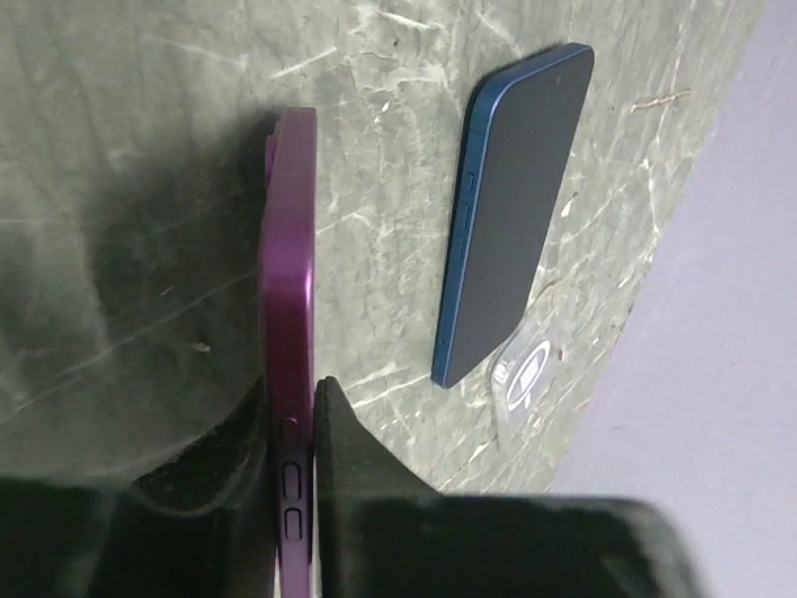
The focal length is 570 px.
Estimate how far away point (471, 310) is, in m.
0.25
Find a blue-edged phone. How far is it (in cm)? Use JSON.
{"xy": [526, 101], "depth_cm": 19.5}
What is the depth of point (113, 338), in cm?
12.6
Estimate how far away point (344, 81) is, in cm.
14.2
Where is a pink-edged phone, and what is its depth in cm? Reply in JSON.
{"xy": [287, 249], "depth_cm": 8.2}
